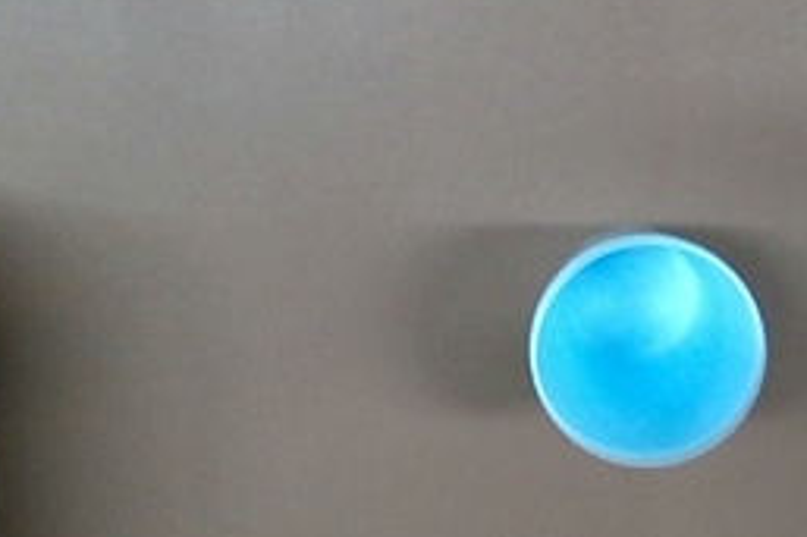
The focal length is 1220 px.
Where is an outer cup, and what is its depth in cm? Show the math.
Pixel: (648, 328)
Edge pixels: (532, 350), (764, 350)
Size in the image = 764 - 532 = 232 px
Physical size ~ 8.3 cm
Distance from the camera = focal length * physical size / size in the image = 1220 * 8.3 / 232 = 43.6 cm
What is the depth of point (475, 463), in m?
0.494
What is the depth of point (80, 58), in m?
0.463
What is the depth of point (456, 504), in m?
0.497
